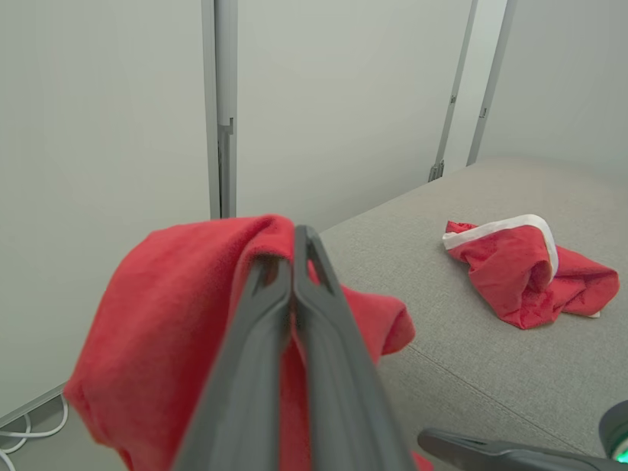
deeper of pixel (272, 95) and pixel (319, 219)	pixel (319, 219)
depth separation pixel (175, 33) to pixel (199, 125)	10.0 cm
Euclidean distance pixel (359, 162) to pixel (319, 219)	22.2 cm
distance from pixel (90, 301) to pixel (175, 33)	48.3 cm
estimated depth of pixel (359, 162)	115.3 cm
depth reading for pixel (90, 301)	64.2 cm
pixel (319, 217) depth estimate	110.7 cm
